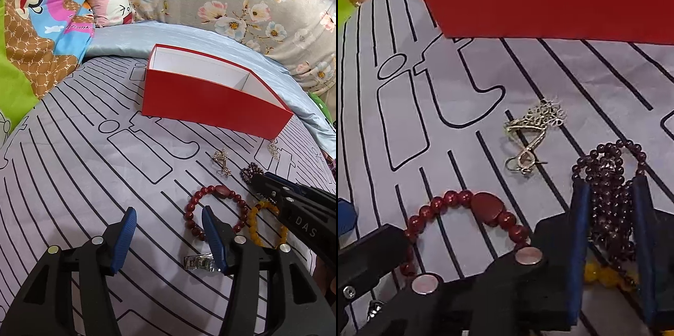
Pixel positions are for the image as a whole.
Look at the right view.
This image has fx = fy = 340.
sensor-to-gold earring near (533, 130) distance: 16.1 cm
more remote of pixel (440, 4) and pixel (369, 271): pixel (440, 4)
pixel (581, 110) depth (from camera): 15.5 cm
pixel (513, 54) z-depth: 19.1 cm
